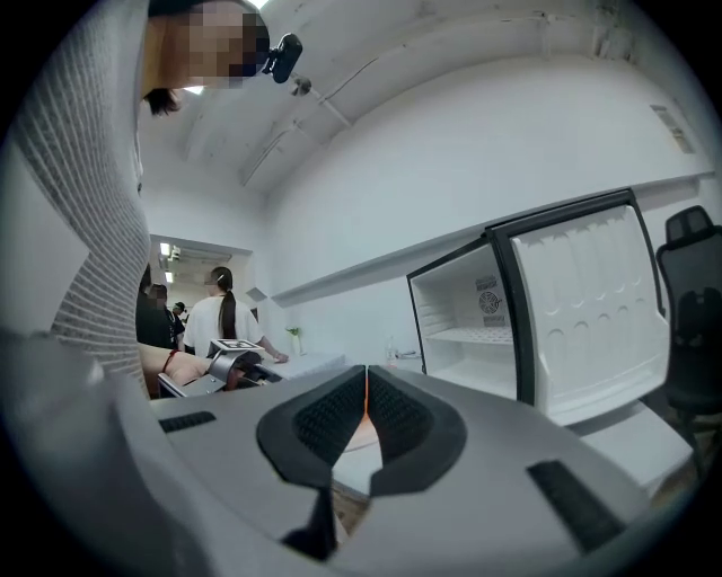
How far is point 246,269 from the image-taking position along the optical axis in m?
2.27

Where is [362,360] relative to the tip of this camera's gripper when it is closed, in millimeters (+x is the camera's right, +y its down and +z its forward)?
(9, 593, 1291)

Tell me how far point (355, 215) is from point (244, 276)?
2.05 meters

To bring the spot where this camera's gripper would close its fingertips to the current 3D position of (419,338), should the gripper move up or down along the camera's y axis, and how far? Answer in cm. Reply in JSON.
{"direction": "down", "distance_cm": 16.0}

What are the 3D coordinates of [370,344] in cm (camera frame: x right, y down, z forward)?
(6.7, 48.7, 135.9)

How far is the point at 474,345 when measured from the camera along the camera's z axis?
60.6 centimetres

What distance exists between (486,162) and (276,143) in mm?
2200

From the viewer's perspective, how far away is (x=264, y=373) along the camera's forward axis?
0.18 metres

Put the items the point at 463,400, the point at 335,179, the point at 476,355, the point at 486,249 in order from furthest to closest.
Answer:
the point at 335,179
the point at 476,355
the point at 486,249
the point at 463,400

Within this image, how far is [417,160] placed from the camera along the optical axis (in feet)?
3.55

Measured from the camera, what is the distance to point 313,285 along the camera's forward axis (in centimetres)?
176.1

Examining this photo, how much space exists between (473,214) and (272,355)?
1856 mm

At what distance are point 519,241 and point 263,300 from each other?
2601 mm

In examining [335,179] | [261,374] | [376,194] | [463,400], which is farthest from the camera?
[335,179]

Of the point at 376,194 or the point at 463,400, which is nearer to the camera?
the point at 463,400

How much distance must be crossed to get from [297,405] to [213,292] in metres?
1.50

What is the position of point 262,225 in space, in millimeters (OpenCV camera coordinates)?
(-1555, -924, 2349)

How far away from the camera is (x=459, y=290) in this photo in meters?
0.67

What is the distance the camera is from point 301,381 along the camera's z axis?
8.4 centimetres

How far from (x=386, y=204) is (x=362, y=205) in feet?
0.73

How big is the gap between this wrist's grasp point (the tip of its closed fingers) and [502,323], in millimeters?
632

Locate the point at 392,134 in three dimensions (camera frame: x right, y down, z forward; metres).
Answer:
(0.261, -1.334, 1.204)

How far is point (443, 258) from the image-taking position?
480 mm

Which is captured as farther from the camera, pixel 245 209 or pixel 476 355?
pixel 245 209

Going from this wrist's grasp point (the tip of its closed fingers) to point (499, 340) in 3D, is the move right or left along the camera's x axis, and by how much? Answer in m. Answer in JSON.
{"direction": "right", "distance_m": 0.345}

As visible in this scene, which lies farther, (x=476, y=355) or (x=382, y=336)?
(x=382, y=336)

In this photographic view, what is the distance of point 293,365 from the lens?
1.33 meters
